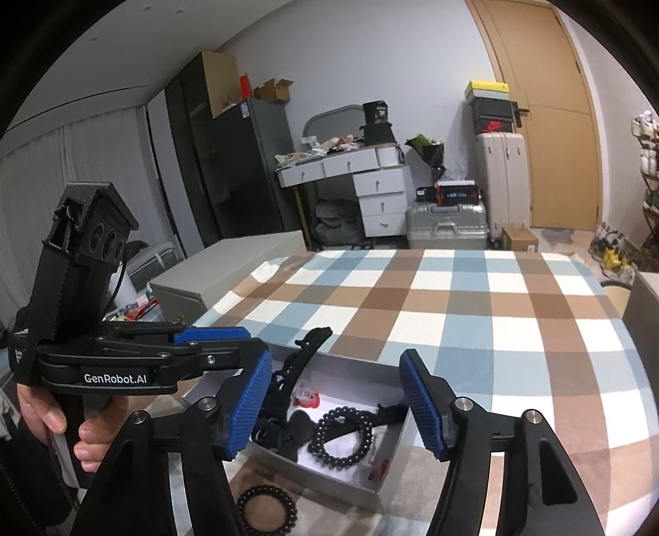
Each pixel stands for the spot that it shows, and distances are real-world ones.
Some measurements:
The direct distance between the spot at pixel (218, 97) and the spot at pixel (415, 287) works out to 260.5 cm.
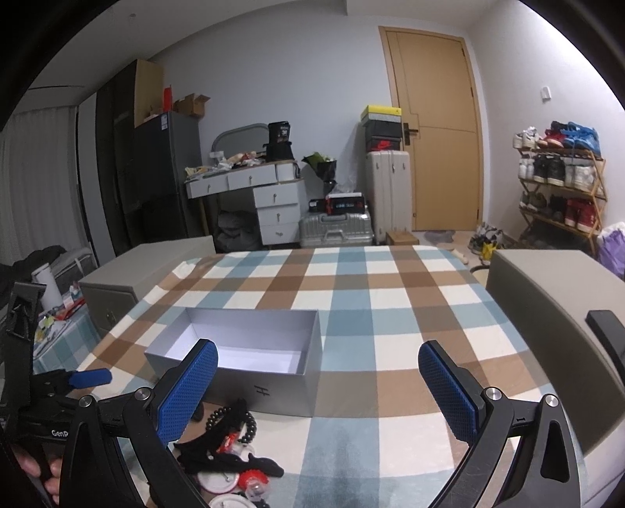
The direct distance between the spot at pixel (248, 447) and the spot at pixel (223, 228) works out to 202.3 cm.
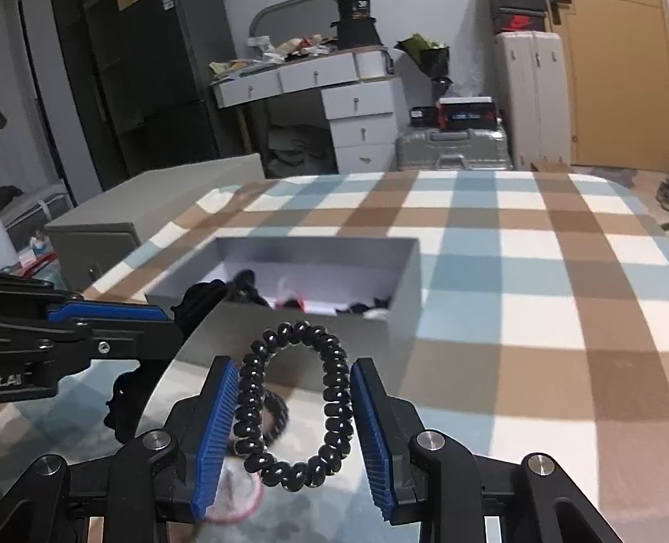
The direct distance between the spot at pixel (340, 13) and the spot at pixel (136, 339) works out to 185.5 cm.
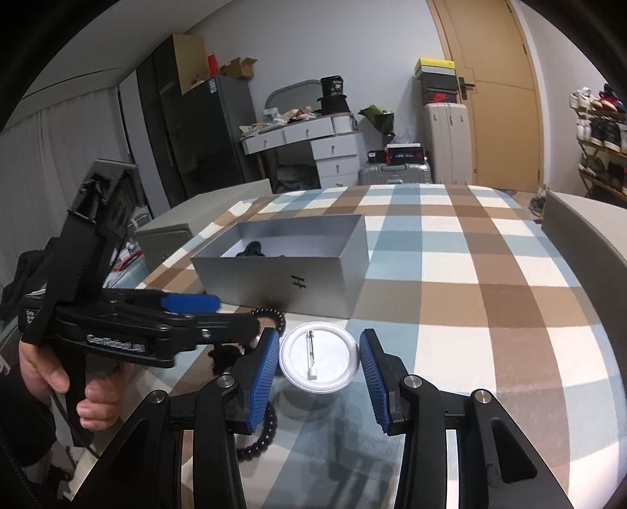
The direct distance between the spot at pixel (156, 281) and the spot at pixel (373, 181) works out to 137.2 cm.
